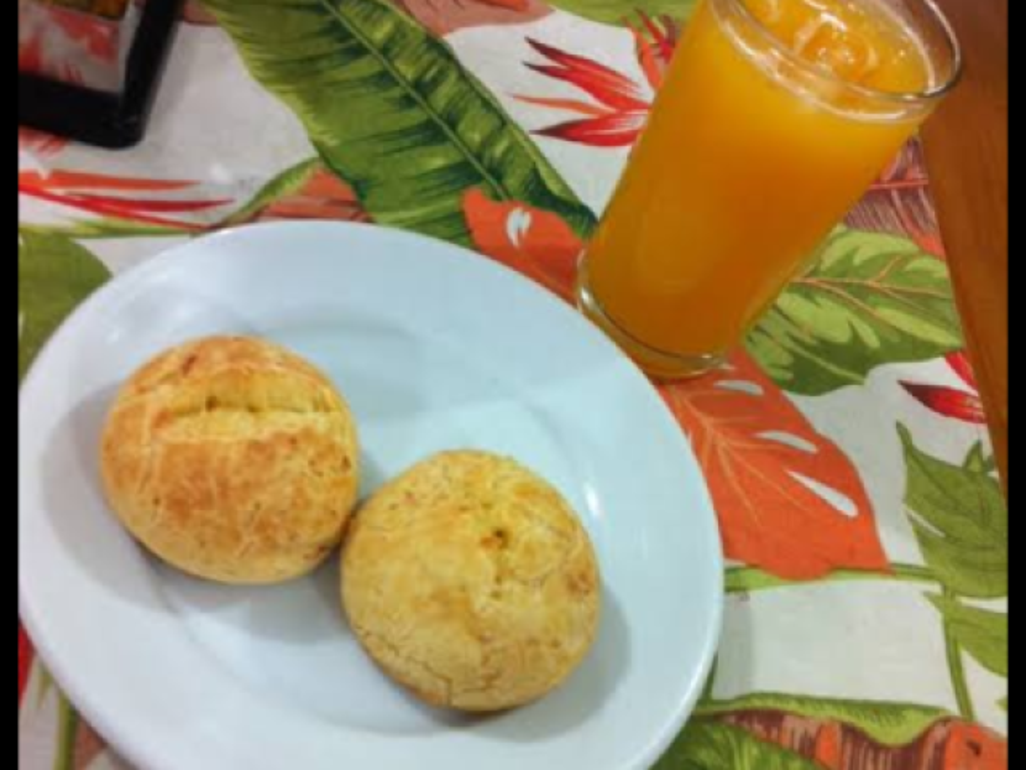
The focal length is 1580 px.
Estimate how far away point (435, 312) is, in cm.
53.4
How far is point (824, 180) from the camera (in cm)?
51.1
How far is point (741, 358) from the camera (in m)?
0.604
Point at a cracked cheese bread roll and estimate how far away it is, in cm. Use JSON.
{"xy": [233, 459], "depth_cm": 44.1}
